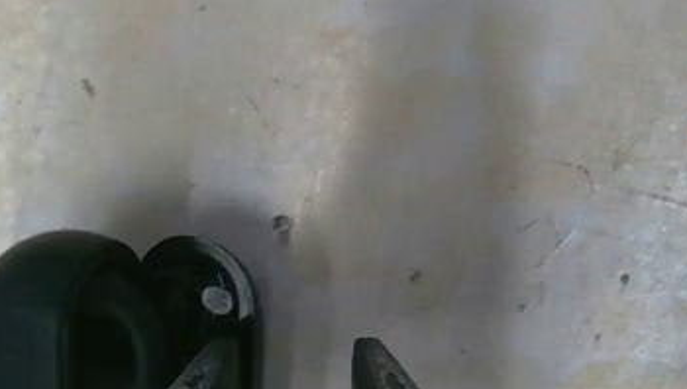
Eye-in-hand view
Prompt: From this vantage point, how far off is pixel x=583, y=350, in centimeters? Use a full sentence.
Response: The z-distance from the camera to pixel x=583, y=350 is 15.1 cm.

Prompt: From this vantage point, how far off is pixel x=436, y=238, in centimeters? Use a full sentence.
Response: The z-distance from the camera to pixel x=436, y=238 is 15.2 cm.

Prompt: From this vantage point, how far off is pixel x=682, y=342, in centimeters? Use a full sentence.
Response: The z-distance from the camera to pixel x=682, y=342 is 14.8 cm.

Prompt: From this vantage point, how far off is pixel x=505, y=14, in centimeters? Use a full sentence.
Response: The z-distance from the camera to pixel x=505, y=14 is 14.1 cm.

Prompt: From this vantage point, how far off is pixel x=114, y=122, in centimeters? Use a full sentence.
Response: The z-distance from the camera to pixel x=114, y=122 is 15.8 cm.

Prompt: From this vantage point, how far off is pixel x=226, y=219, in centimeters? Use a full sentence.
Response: The z-distance from the camera to pixel x=226, y=219 is 15.8 cm.

